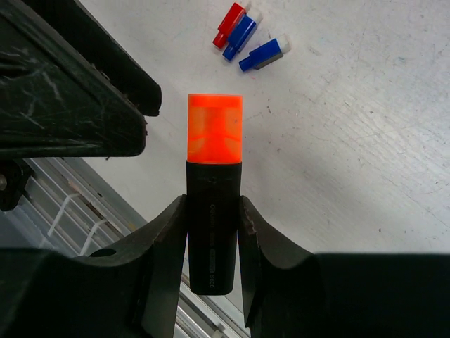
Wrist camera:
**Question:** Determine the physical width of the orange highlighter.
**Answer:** 1 in

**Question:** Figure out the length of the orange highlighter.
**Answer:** 4 in

